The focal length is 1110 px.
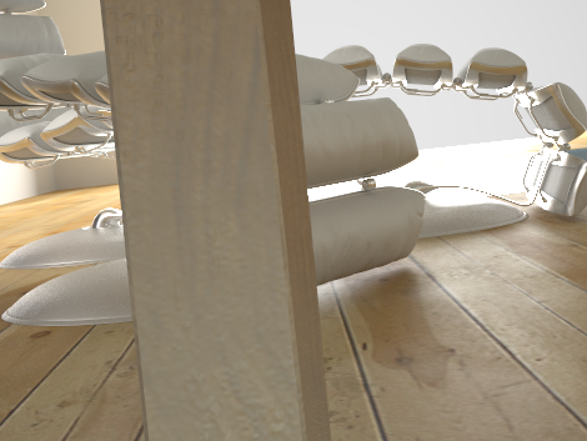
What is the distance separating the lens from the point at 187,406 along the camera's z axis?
0.28 m

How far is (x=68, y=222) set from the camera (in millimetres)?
4270

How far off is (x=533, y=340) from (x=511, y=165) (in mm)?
3663

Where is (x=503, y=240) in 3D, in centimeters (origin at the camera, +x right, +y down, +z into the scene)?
(41, 4, 219)

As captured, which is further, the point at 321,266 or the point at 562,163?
the point at 562,163

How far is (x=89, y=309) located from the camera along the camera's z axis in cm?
175

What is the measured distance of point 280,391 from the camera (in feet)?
0.93

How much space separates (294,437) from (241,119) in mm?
80

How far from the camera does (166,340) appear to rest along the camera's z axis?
28 cm

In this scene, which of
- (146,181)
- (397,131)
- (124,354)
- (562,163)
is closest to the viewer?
(146,181)

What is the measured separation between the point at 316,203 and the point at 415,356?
554mm

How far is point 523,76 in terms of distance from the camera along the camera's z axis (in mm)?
2349

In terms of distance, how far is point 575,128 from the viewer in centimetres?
234

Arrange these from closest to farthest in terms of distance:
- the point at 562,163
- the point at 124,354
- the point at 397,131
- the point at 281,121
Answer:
the point at 281,121, the point at 124,354, the point at 397,131, the point at 562,163

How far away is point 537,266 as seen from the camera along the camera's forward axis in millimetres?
1796

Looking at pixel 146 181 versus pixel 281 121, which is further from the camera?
pixel 281 121

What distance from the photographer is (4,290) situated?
7.56 feet

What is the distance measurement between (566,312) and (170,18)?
1184mm

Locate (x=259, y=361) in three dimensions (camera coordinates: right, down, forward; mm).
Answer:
(-8, 35, 282)

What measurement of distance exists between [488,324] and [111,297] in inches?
25.7

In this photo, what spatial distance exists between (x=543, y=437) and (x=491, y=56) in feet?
5.11

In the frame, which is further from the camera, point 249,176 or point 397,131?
point 397,131

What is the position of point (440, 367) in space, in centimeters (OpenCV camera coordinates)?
(15, 15, 117)
